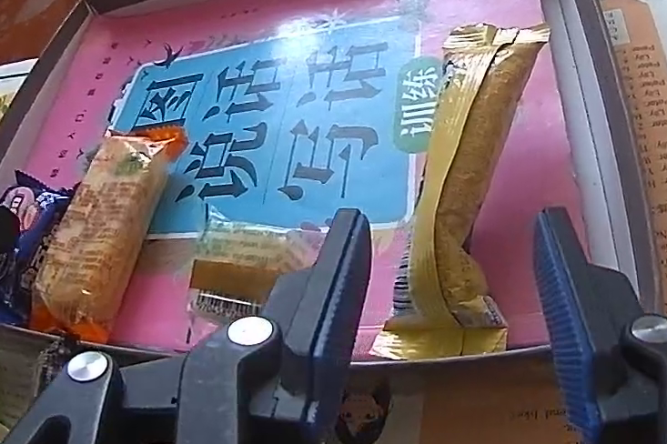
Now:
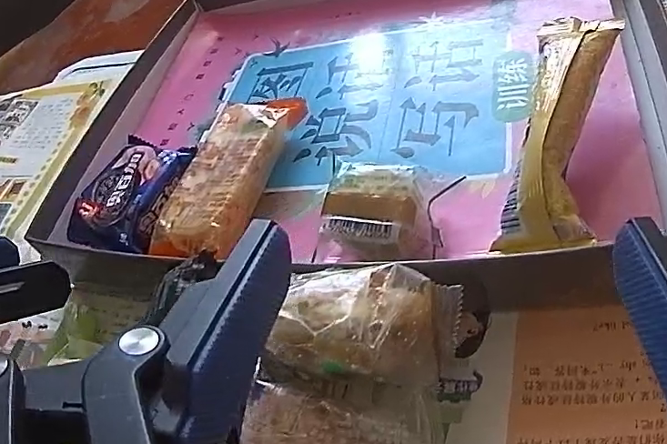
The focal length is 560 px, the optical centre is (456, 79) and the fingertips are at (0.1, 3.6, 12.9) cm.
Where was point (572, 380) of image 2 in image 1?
out of view
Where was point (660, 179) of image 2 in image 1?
[592, 223]
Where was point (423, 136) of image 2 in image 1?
[314, 172]
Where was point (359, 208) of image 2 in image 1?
[228, 282]
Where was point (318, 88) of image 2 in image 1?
[205, 108]
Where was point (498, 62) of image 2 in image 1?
[403, 72]
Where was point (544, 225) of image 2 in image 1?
[442, 311]
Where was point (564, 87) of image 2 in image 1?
[468, 127]
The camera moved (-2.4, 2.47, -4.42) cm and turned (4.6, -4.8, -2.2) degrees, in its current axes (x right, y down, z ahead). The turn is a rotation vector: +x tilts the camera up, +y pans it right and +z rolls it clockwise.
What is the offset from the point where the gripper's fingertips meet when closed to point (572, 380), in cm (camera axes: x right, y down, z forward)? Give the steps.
In image 1: out of view, so can't triangulate
Depth ≈ 16.3 cm
Right of the camera ≈ 3.8 cm
Down from the camera ≈ 10.0 cm
Offset = (right, down, depth) − fingertips = (3.8, 10.0, 16.3) − (0.1, 3.6, 12.9) = (3.7, 6.4, 3.4) cm
Would the fingertips close on that exact spot? no
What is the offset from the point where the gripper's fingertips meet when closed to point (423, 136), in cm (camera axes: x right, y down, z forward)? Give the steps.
In image 1: (314, 172)
Lens distortion: small
Corrected for the turn = (314, 172) rotated by (-4.6, 4.8, 2.2) degrees = (357, 212)
Disparity in y = 212 − 136 = 76 px
Pixels from centre = 212 − 79 = 133 px
Depth = (focal length × move down − pixels from centre × move ahead) ÷ disparity = (560 × 2.47 − 133 × (-4.42)) ÷ 76 = (1383.2 − (-587.86)) ÷ 76 = 1971.06 ÷ 76 = 25.9 cm
Right of the camera = (x − centre x) × depth ÷ focal length = (423 − 456) × 25.9 ÷ 560 = -1.5 cm
Down from the camera = (y − centre y) × depth ÷ focal length = (136 − 79) × 25.9 ÷ 560 = 2.6 cm
Offset = (right, down, depth) − fingertips = (-1.5, 2.6, 25.9) − (0.1, 3.6, 12.9) = (-1.6, -1.0, 13.0) cm
Would the fingertips close on that exact spot? no
